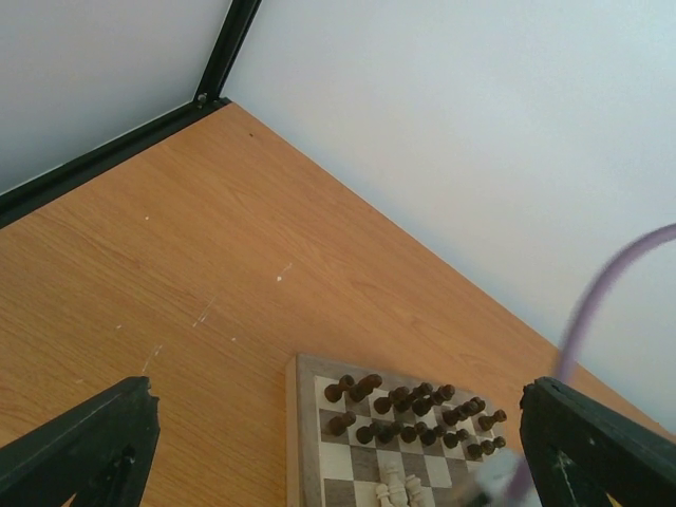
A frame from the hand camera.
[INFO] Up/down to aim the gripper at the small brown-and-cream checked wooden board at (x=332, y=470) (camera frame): Down
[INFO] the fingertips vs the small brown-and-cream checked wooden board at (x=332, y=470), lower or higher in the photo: Higher
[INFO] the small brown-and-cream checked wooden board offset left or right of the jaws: Left: 6 mm
